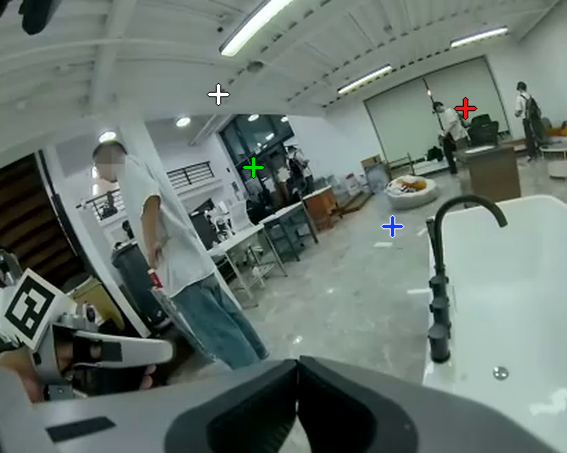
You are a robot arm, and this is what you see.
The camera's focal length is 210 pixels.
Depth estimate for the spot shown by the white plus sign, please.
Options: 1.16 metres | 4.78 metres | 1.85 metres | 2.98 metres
2.98 metres
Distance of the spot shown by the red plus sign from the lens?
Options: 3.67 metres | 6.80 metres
3.67 metres
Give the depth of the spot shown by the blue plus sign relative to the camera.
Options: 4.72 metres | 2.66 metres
2.66 metres
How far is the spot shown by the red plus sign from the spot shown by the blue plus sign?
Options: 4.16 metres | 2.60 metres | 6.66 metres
4.16 metres
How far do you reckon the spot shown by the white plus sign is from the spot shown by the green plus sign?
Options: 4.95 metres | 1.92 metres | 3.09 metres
3.09 metres
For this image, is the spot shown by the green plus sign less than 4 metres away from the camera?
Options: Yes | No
No
